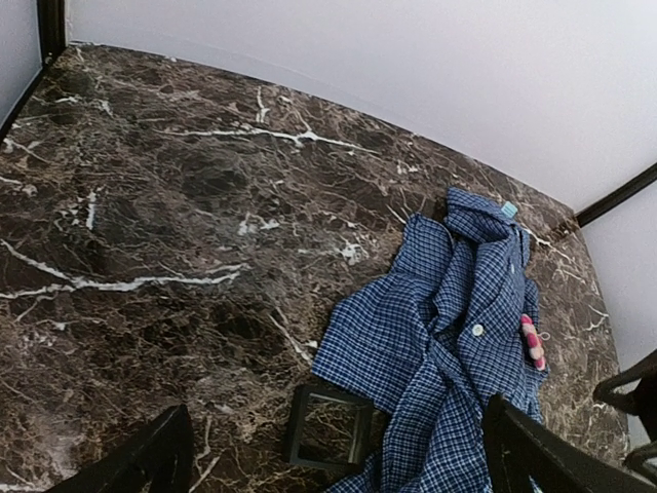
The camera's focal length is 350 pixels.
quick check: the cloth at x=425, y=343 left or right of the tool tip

right

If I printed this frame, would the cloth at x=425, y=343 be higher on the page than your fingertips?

yes

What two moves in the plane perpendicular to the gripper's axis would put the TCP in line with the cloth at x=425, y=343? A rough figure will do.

0.10 m to the right and 0.13 m down

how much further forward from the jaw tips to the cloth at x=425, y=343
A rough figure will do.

0.19 m

